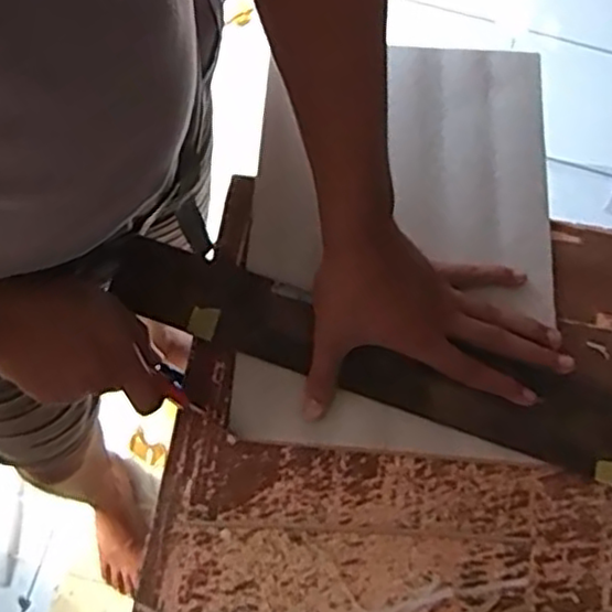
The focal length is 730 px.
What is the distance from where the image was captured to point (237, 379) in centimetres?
55.2

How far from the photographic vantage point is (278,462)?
54.5 centimetres

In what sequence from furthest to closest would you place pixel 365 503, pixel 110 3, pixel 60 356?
pixel 365 503
pixel 60 356
pixel 110 3

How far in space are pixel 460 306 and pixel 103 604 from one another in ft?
3.526

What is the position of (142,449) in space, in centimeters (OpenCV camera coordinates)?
(-30.2, 25.4, 137.4)

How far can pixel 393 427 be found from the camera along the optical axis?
545mm

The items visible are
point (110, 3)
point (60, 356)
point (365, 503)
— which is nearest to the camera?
point (110, 3)

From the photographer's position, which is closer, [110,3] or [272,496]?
[110,3]

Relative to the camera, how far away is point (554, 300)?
1.853 ft

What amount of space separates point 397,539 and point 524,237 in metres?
0.239

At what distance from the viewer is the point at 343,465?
0.542 m

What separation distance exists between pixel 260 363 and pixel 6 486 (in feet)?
3.326

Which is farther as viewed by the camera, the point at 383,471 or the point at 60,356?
the point at 383,471

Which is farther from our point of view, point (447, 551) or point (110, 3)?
point (447, 551)

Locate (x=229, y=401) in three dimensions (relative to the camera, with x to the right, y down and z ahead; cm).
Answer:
(-5.7, 6.7, 54.9)

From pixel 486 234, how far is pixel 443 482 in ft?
0.605

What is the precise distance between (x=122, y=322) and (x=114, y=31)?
0.248 meters

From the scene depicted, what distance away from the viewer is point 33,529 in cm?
136.5

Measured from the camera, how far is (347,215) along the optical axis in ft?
1.586

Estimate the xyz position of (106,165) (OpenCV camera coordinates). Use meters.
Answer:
(-0.106, -0.075, 0.374)

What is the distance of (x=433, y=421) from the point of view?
1.790ft

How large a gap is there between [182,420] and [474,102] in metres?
0.347

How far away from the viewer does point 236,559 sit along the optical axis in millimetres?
530
